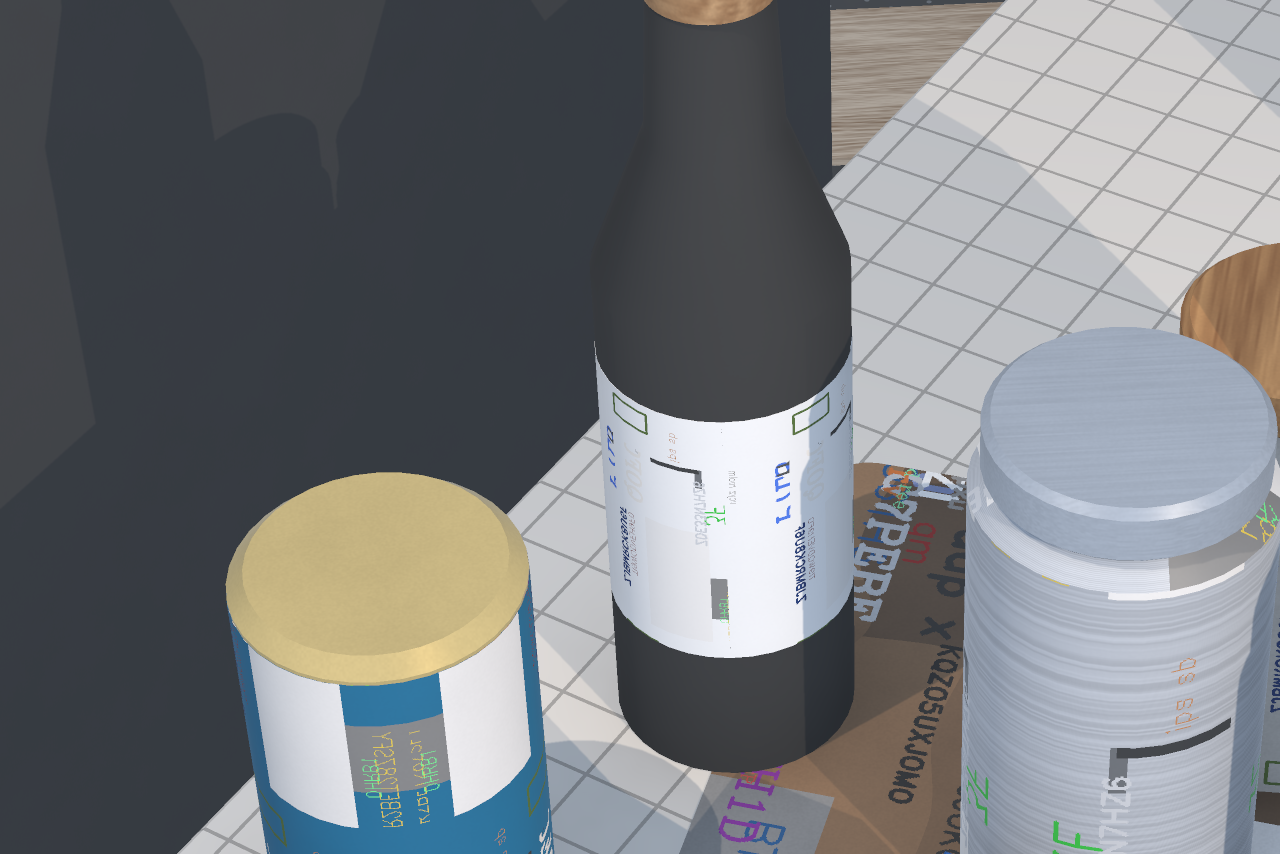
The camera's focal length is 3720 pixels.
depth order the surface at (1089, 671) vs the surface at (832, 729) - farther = The surface at (832, 729)
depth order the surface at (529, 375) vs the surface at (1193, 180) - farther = The surface at (529, 375)
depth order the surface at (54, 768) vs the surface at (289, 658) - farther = The surface at (54, 768)
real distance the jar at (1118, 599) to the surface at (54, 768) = 58.8 cm
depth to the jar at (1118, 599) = 78.1 cm
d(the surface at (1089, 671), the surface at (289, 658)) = 17.1 cm
